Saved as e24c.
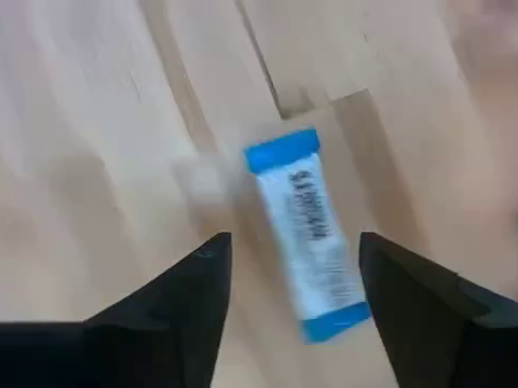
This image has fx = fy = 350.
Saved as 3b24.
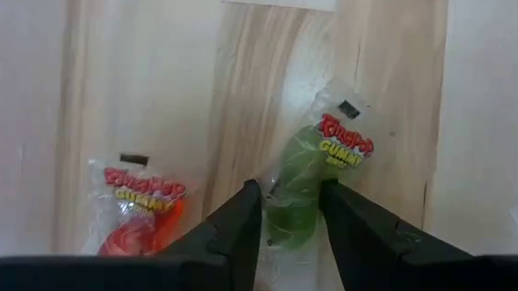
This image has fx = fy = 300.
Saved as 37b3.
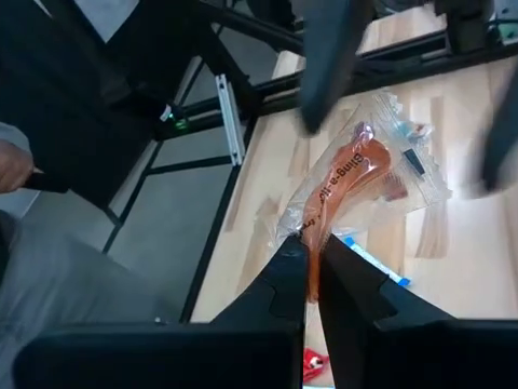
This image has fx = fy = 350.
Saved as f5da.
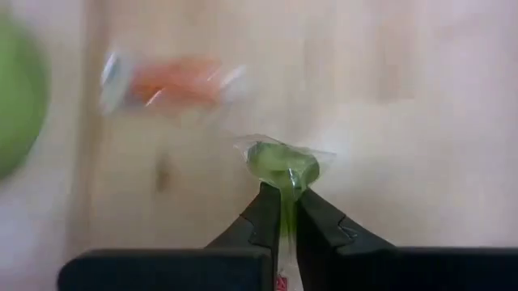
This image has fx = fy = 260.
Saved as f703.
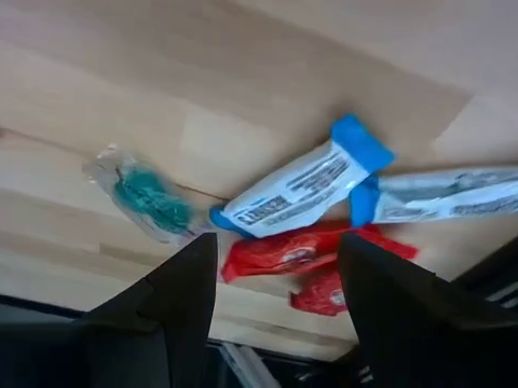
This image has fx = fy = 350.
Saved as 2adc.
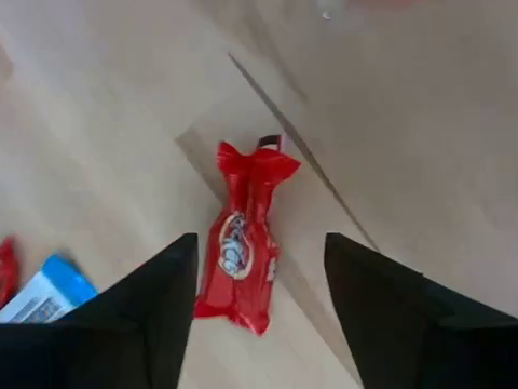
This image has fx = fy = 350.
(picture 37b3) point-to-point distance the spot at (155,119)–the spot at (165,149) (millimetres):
1870
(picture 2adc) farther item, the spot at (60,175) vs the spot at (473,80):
spot at (60,175)
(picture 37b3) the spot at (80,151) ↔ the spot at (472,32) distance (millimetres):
2413
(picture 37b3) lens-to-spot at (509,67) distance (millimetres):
424
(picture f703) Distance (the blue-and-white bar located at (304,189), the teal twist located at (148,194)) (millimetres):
80
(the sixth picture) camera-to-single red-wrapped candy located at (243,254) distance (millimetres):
149
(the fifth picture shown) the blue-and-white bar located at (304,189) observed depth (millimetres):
160
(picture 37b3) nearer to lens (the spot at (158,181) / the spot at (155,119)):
spot at (155,119)
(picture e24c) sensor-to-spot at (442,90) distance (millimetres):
163
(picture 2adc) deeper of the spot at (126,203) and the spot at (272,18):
spot at (126,203)
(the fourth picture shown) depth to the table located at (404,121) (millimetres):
140
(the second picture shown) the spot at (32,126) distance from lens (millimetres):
108
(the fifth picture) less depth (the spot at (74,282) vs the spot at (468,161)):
spot at (468,161)
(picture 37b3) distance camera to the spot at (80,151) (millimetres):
2368
